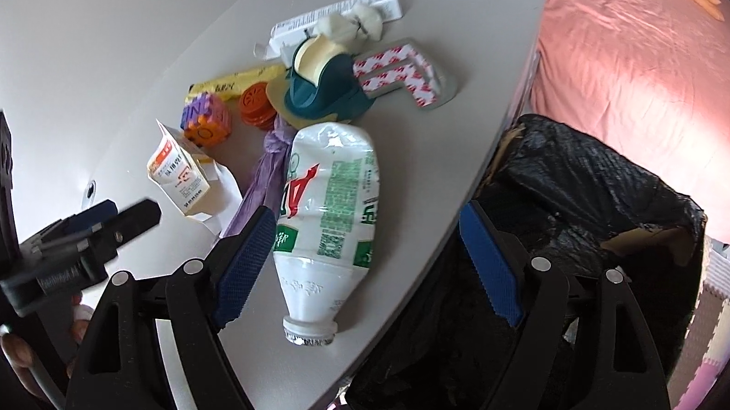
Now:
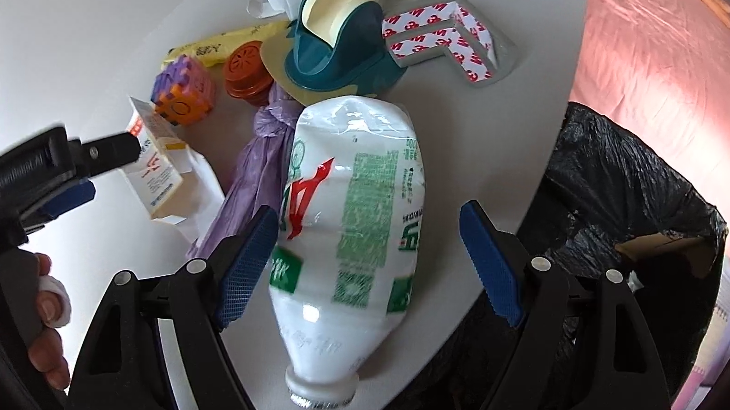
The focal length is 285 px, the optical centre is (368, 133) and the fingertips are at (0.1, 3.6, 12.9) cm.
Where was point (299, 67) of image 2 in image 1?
[294, 102]
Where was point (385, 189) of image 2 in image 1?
[352, 183]
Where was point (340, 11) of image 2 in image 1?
[320, 61]
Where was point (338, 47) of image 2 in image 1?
[320, 87]
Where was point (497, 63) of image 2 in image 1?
[440, 91]
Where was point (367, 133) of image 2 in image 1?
[341, 147]
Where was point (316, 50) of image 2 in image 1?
[306, 89]
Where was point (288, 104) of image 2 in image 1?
[287, 129]
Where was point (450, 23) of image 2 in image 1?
[407, 61]
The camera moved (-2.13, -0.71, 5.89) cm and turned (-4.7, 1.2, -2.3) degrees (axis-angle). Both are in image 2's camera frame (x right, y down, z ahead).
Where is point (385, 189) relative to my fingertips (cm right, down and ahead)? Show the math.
Same point in image 1: (352, 183)
Lens distortion: small
Corrected for the turn = (352, 183) rotated by (4.7, -1.2, 2.3) degrees = (345, 158)
Shift in x = 345 - 385 = -40 px
Pixels from centre = 345 - 368 = -23 px
Depth = (focal length * move right - pixels from centre * move ahead) / shift = (285 * (-2.13) - (-23) * 5.89) / (-40) = (-607.05 - (-135.47)) / (-40) = -471.58 / (-40) = 11.8 cm
Right of the camera = (x - centre x) * depth / focal length = (385 - 368) * 11.8 / 285 = 0.7 cm
Down from the camera = (y - centre y) * depth / focal length = (189 - 133) * 11.8 / 285 = 2.3 cm
Offset = (right, down, depth) - fingertips = (0.7, 2.3, 11.8) - (0.1, 3.6, 12.9) = (0.6, -1.3, -1.1) cm
Between the fingers? maybe
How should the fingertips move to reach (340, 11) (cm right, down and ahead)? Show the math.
Same point in image 1: (320, 61)
Lens distortion: small
Corrected for the turn = (320, 61) rotated by (4.7, -1.2, 2.3) degrees = (316, 33)
Shift in x = 316 - 340 = -24 px
Pixels from centre = 316 - 368 = -52 px
Depth = (focal length * move right - pixels from centre * move ahead) / shift = (285 * (-2.13) - (-52) * 5.89) / (-24) = (-607.05 - (-306.28)) / (-24) = -300.77 / (-24) = 12.5 cm
Right of the camera: about -1.3 cm
Down from the camera: about -5.8 cm
Offset = (right, down, depth) - fingertips = (-1.3, -5.8, 12.5) - (0.1, 3.6, 12.9) = (-1.4, -9.4, -0.4) cm
Between the fingers? no
